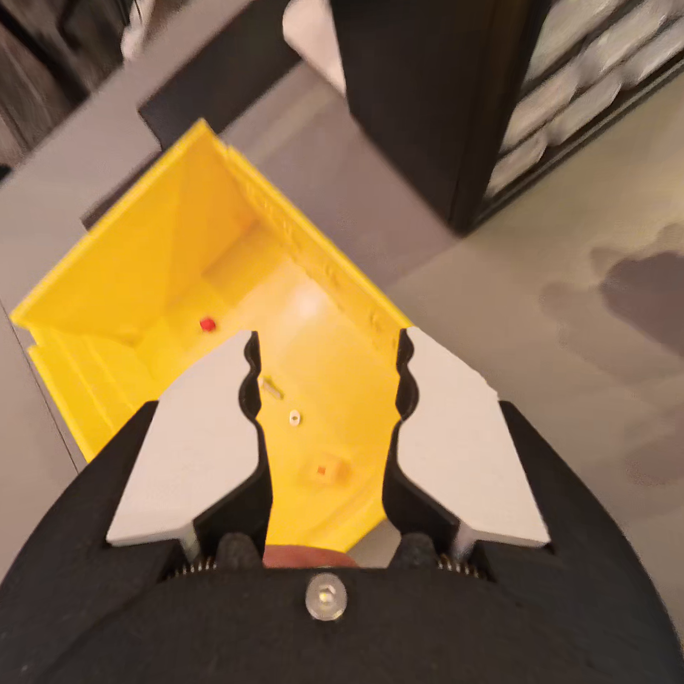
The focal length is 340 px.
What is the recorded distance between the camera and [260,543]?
268 millimetres

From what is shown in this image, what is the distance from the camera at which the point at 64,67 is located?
148.6cm

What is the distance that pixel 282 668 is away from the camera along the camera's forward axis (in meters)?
0.04

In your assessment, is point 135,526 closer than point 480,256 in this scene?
Yes

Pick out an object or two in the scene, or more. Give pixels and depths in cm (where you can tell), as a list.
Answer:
- black drawer cabinet [415,96]: 22.7 cm
- small white ring [295,418]
- dark slab [225,66]: 40.2 cm
- yellow bin [133,269]: 29.4 cm

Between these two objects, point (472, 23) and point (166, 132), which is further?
point (166, 132)

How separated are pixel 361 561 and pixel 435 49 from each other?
0.34m

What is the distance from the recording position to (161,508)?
6.1 centimetres

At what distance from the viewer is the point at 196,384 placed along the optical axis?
0.307 feet

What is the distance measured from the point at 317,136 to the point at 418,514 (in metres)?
0.38

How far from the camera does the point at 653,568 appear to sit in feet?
0.77

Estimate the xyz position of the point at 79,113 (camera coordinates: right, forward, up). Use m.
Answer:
(-0.334, 0.436, 0.286)

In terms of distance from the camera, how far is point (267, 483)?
0.07 meters

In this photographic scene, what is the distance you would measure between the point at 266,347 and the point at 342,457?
0.12 metres

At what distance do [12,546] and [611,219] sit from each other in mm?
653

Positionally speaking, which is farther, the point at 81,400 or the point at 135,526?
the point at 81,400

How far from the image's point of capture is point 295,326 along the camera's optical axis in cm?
32.0

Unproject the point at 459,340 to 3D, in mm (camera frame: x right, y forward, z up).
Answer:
(97, 293, 0)
